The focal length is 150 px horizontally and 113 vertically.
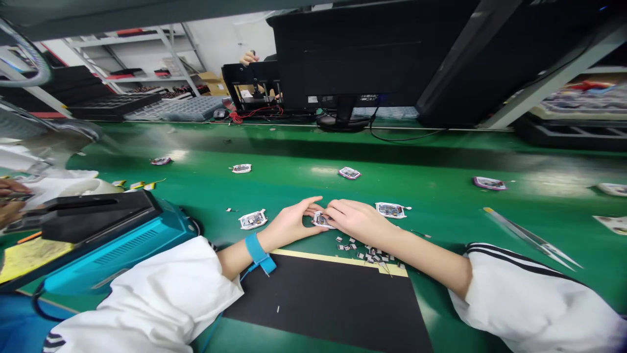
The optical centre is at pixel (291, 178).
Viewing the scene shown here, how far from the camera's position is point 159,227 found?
0.723 feet

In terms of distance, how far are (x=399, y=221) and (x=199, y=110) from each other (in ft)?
3.000

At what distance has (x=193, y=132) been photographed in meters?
0.715

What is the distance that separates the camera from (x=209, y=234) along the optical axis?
28.6cm

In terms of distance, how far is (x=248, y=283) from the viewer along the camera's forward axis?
0.223 meters

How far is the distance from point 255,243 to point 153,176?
1.378 feet

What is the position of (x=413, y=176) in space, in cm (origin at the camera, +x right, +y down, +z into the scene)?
(30.2, -0.8, 37.5)

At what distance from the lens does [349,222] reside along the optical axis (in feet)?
0.692

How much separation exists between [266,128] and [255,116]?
0.282 feet

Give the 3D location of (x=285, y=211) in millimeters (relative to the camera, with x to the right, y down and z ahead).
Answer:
(-10, 72, 256)

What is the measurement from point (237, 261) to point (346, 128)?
63.9cm

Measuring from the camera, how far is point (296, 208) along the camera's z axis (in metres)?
0.254

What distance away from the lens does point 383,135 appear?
1.824ft

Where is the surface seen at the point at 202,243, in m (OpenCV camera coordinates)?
(-0.128, 0.122, 0.217)

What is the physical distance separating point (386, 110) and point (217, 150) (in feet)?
2.565

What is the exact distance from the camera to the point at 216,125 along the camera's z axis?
678mm

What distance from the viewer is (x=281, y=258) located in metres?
0.242
